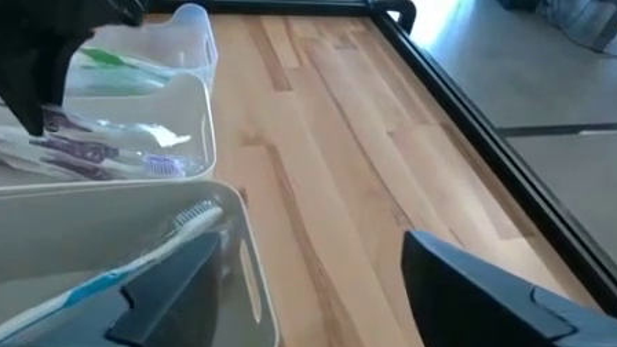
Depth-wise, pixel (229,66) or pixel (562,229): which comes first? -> Pixel (562,229).
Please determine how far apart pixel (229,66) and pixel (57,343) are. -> 21.0 inches.
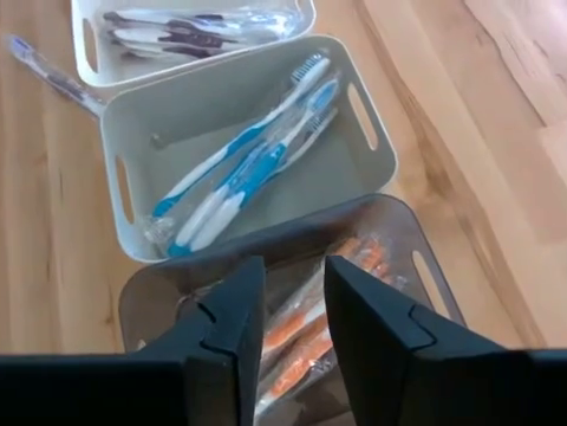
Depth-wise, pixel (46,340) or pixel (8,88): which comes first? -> Pixel (46,340).
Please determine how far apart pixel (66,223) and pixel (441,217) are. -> 13.0 inches.
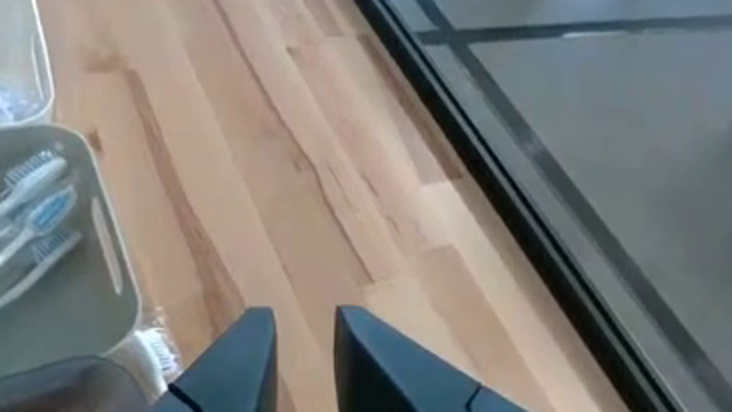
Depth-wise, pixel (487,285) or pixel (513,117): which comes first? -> Pixel (487,285).
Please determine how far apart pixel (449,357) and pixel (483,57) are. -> 75.9 inches.
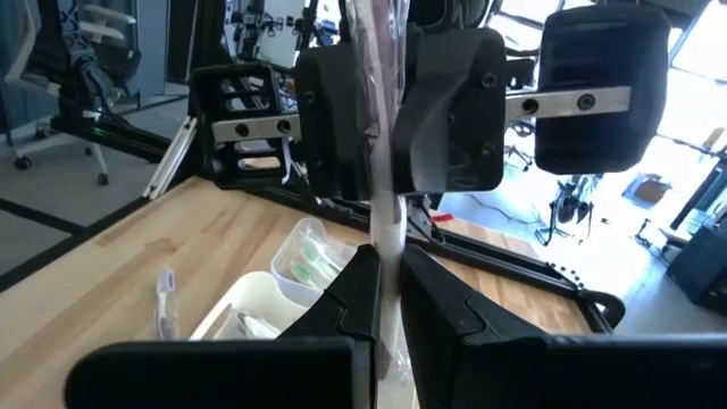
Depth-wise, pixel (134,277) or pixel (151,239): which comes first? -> Pixel (134,277).
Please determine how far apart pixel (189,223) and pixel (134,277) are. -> 5.2 inches.
